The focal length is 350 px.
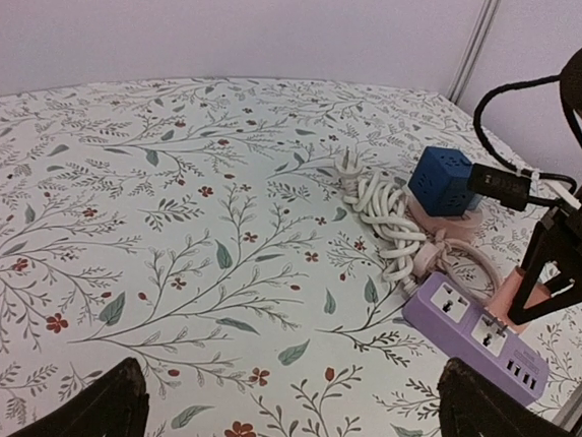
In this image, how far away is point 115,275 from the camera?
0.884 ft

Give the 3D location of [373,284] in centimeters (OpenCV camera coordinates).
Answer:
(7.9, 6.4, 32.6)

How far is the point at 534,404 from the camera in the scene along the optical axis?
24.6 centimetres

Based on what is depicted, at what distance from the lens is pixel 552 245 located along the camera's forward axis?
0.670ft

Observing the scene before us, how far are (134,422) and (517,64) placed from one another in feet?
3.209

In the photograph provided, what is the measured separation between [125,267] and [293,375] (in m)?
0.167

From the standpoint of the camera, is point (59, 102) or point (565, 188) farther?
point (59, 102)

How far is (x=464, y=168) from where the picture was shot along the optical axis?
35.6 centimetres

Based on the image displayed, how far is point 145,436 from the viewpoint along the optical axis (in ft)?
0.608

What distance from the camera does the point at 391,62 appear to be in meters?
0.740

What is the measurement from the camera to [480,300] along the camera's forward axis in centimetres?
33.5

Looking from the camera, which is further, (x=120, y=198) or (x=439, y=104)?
(x=439, y=104)

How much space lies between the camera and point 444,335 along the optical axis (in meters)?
0.274

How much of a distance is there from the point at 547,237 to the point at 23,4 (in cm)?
71.8

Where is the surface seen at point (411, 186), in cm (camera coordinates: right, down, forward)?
(14.7, -3.8, 40.4)

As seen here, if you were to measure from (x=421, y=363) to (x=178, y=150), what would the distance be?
36.1cm

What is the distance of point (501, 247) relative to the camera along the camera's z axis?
411mm

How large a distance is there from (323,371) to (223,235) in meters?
0.159

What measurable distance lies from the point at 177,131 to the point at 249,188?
148 millimetres

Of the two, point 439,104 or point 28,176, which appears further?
point 439,104

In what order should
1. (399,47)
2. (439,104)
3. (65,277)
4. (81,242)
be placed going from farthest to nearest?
(439,104) > (399,47) > (81,242) > (65,277)

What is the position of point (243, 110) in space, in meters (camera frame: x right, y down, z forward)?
(-0.076, -0.171, 0.529)

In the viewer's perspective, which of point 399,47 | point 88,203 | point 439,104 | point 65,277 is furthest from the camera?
point 439,104
